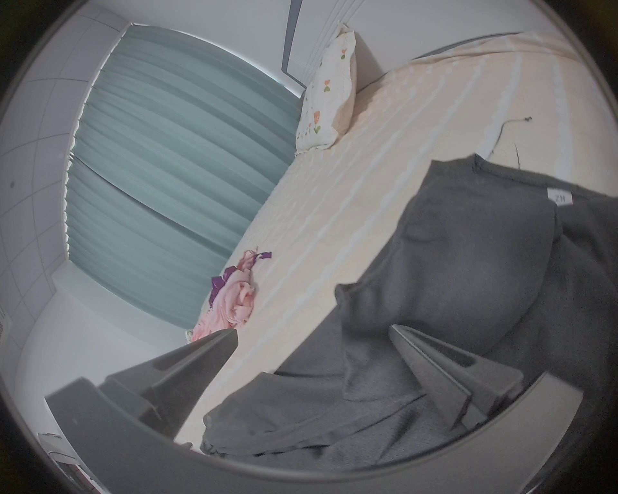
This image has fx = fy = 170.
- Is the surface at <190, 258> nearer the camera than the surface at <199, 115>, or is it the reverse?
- The surface at <199, 115>.
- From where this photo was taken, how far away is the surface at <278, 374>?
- 16.3 cm.
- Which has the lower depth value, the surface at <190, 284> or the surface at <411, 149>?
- The surface at <411, 149>.
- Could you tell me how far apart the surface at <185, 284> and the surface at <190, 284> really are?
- 6.5 cm.
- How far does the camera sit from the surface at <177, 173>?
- 115.8 cm.
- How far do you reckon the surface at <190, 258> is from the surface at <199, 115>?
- 134.5 cm.
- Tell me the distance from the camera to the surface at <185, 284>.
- 163.8 cm.
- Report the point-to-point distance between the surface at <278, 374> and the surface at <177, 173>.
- 169.5 cm.
